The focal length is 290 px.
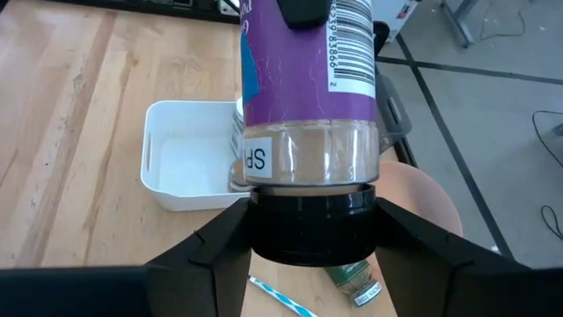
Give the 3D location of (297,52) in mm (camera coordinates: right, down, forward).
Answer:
(4, -31, 82)

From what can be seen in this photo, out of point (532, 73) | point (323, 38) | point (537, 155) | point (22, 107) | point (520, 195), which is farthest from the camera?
point (532, 73)

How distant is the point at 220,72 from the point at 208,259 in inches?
21.42

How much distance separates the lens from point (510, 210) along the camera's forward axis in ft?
5.522

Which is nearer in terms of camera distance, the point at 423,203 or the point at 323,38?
the point at 323,38

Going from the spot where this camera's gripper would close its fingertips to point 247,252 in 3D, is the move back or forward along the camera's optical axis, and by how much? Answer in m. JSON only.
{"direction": "back", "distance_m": 0.020}

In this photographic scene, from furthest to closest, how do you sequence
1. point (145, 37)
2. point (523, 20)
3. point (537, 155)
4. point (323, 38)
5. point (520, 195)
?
point (523, 20), point (537, 155), point (520, 195), point (145, 37), point (323, 38)

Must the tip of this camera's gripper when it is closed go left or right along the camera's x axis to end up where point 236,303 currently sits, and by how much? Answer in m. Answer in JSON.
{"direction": "left", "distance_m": 0.023}

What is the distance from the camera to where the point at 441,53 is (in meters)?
2.464

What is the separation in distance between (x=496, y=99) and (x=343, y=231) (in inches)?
110.60

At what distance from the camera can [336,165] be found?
8.2 cm

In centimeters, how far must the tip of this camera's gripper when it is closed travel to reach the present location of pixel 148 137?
32.8

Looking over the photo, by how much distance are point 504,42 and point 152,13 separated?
11.261ft

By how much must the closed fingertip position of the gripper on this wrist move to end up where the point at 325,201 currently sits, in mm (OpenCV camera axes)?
(2, -7, -26)

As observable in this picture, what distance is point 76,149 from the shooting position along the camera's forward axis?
16.32 inches

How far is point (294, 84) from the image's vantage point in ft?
0.272

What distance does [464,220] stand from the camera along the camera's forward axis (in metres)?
1.567

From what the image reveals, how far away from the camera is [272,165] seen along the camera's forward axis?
0.086m

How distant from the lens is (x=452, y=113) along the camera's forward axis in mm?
2051

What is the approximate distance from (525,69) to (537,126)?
783 mm

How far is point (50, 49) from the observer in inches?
19.61

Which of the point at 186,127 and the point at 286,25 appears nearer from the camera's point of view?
the point at 286,25

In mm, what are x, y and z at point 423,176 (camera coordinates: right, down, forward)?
(218, 25, 438)

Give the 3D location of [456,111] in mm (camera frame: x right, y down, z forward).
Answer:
(1281, -360, 2073)

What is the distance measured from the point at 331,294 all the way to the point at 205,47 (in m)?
0.513

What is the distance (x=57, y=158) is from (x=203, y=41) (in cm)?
34.8

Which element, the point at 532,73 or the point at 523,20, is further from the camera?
the point at 523,20
